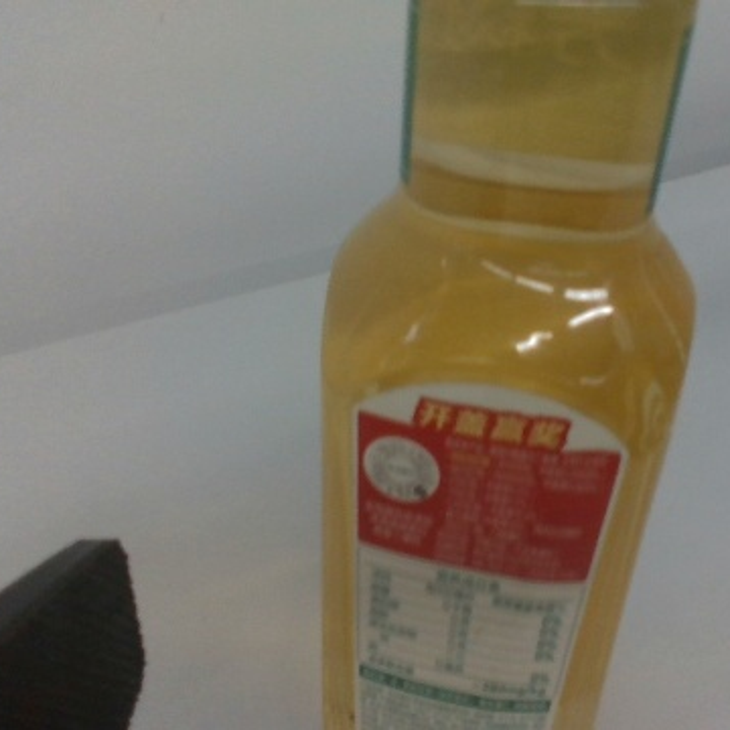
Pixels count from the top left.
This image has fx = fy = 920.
The juice bottle seen at (505, 406): how far in front of the fingers, along the direction the hand points in metres?
0.022 m.

Tell me how to nudge the arm so it's aiming right at the juice bottle seen at (505, 406). (Unit: metres)
Right: 0.002 m / up: 0.016 m.

